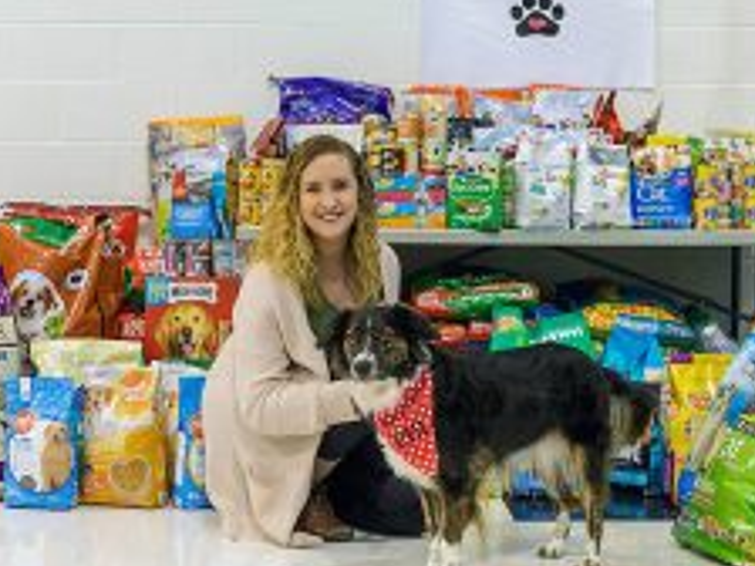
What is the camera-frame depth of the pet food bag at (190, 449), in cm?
405.5
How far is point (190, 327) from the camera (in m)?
4.44
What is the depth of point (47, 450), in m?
4.03
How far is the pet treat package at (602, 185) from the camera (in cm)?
438.3
